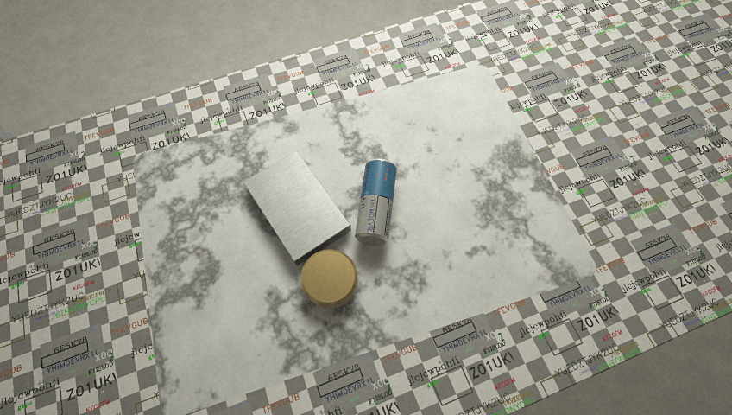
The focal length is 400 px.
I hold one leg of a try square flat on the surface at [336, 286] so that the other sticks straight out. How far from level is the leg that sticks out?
approx. 90 degrees

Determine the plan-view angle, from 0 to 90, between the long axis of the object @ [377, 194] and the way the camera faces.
approx. 7 degrees

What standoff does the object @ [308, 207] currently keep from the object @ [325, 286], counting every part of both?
approx. 0.008 m

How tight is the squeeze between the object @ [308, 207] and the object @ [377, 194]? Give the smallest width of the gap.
approx. 0.009 m

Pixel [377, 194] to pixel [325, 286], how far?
approx. 0.162 m

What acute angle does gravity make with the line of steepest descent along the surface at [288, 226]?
approx. 90 degrees

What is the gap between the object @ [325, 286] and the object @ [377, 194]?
approx. 0.031 m

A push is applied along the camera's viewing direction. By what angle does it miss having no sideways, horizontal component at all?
approx. 22 degrees

